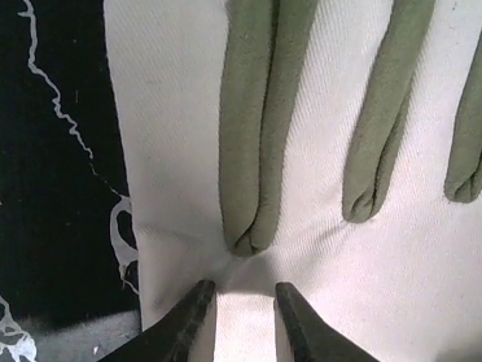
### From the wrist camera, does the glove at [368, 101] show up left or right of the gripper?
right

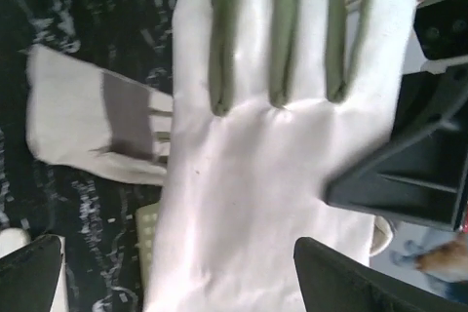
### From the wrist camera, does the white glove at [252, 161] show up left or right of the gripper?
right

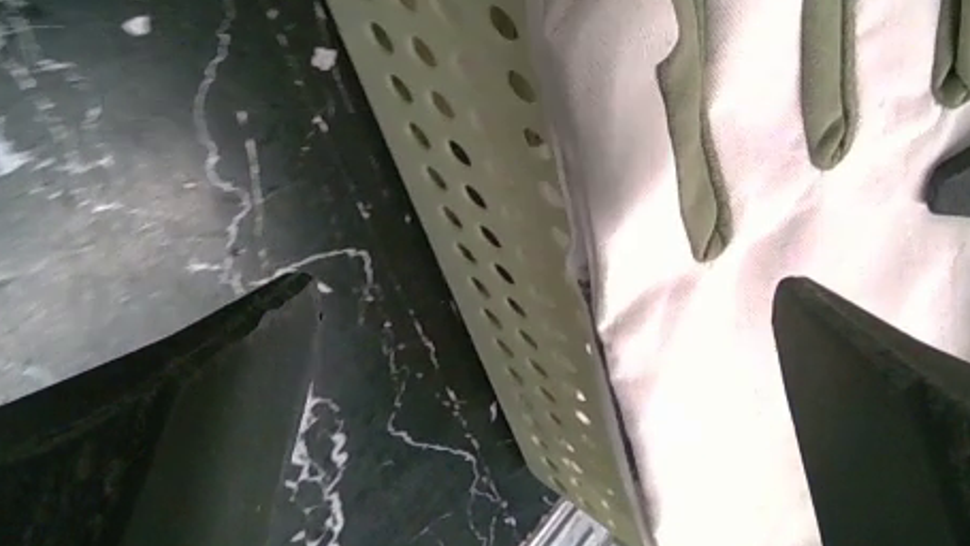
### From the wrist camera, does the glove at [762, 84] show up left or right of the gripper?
right

